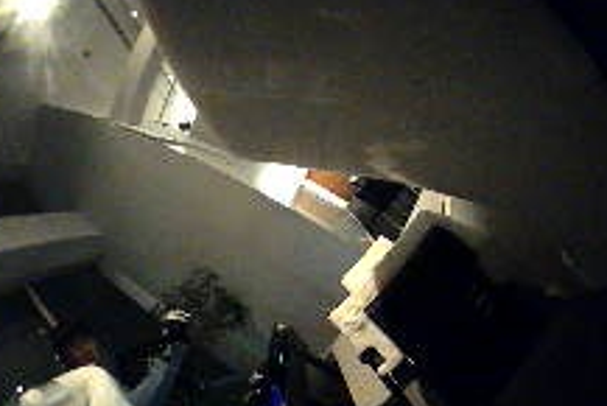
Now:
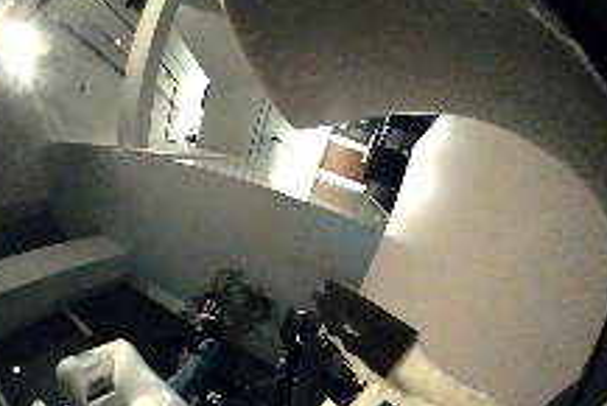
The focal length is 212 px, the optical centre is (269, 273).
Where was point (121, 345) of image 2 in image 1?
[97, 373]
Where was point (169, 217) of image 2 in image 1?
[149, 203]
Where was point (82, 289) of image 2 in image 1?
[49, 268]
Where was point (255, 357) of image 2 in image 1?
[219, 359]
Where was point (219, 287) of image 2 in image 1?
[191, 285]
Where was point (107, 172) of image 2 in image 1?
[95, 145]
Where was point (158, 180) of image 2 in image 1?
[144, 162]
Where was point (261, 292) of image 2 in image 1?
[234, 297]
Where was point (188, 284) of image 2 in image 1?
[159, 277]
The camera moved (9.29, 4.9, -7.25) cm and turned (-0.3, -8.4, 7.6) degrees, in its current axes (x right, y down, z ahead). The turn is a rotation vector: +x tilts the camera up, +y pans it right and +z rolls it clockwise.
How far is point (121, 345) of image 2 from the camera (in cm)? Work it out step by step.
In image 1: (97, 373)
Lens distortion: too large to triangulate
Estimated depth ≈ 37.8 cm
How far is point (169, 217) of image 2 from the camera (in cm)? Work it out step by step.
In image 1: (149, 203)
Lens distortion: too large to triangulate
Estimated depth ≈ 236.5 cm
